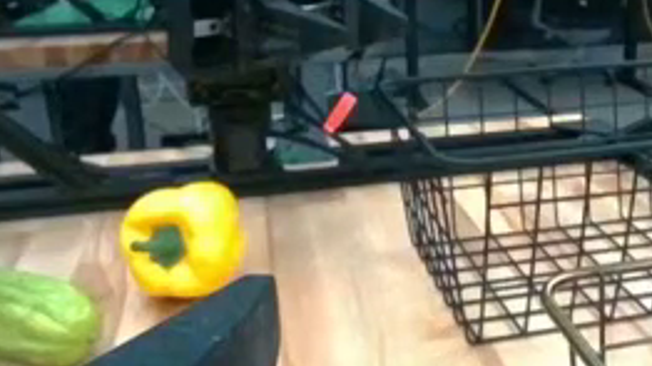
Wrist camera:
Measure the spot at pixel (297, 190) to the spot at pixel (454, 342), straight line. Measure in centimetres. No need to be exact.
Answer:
About 31 cm
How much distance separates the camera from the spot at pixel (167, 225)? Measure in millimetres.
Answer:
About 556 mm
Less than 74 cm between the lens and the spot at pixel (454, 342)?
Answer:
Yes
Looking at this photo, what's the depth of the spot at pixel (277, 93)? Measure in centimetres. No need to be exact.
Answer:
About 75 cm
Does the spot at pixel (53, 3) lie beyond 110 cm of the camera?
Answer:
Yes
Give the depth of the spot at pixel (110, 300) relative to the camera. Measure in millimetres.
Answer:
About 579 mm
